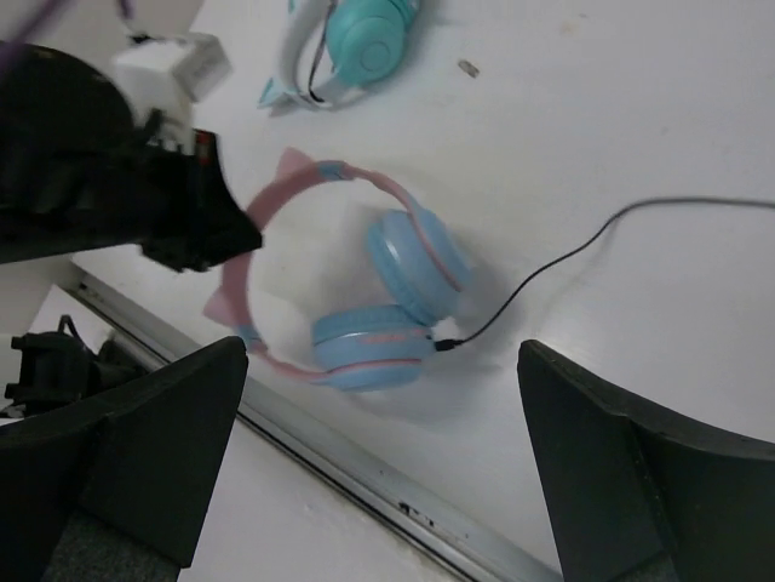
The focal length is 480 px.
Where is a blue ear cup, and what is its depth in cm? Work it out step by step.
Location: (372, 336)
Edge pixels: (316, 359), (432, 336)
Size in the image = √((432 - 316)² + (359 - 336)²) = 118 px
Actual size ≈ 8.5 cm
Distance from the camera = focal length · actual size / size in the image = 480 · 8.5 / 118 = 34.6 cm
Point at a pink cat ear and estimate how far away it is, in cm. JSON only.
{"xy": [294, 160], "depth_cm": 41.5}
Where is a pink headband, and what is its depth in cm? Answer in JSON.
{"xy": [227, 308], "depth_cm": 40.2}
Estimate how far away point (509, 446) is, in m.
0.365
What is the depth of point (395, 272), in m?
0.323
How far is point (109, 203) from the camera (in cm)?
27.6
